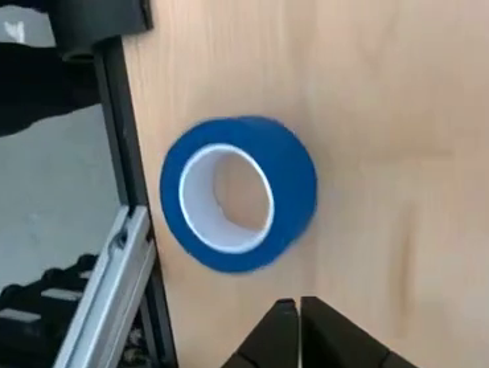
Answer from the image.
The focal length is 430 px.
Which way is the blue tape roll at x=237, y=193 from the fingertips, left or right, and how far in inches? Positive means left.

0.7

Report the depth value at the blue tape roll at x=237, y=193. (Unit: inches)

7.6

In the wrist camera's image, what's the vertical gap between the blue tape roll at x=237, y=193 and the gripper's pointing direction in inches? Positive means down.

-0.3

